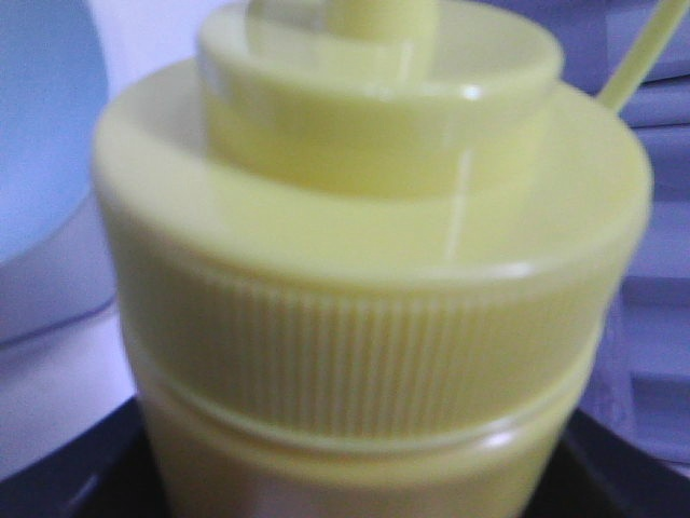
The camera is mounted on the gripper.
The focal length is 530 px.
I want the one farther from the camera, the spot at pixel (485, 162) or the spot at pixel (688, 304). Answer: spot at pixel (688, 304)
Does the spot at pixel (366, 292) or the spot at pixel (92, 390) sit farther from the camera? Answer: spot at pixel (92, 390)
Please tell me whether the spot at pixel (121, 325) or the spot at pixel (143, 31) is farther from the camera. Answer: spot at pixel (143, 31)
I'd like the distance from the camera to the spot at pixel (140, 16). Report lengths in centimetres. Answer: 26
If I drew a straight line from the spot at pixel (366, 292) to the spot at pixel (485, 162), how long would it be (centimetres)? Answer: 3
